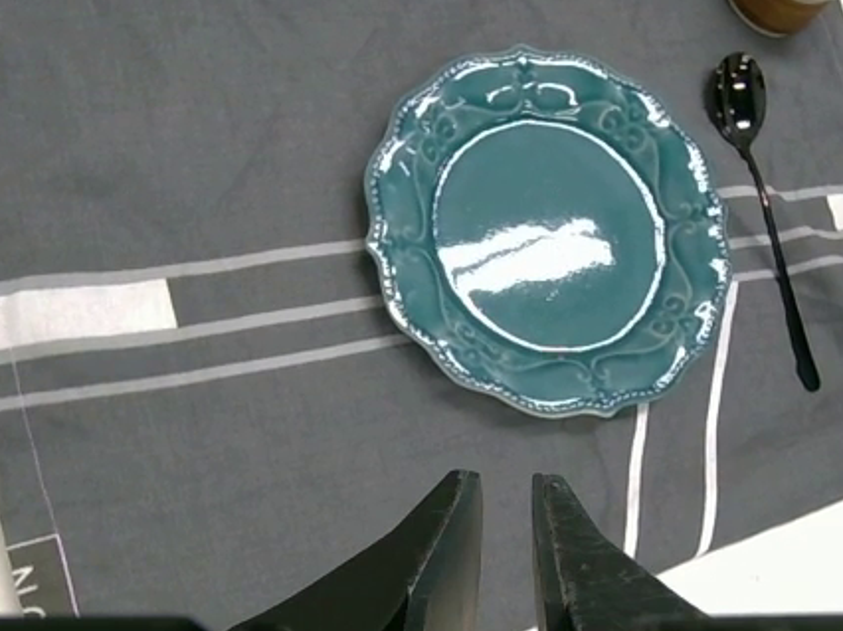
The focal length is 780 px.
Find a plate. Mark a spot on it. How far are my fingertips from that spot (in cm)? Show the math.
Where the fingertips would meet: at (501, 487), depth ~ 14.9 cm
Plate: at (551, 252), depth ~ 42.0 cm
Ahead = object depth - fingertip depth = 42.0 - 14.9 = 27.1 cm
Right of the fingertips ~ 1.6 cm
Down from the fingertips ~ -9.8 cm
Distance = sqrt(ahead**2 + right**2 + down**2) = sqrt(27.1**2 + 1.6**2 + (-9.8)**2) = 28.9 cm
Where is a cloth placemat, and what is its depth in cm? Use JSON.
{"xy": [141, 119], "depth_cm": 36.4}
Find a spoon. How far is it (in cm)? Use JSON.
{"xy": [735, 95], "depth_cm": 46.6}
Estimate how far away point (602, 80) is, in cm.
43.4
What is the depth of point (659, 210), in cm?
44.2
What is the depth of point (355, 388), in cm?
38.0
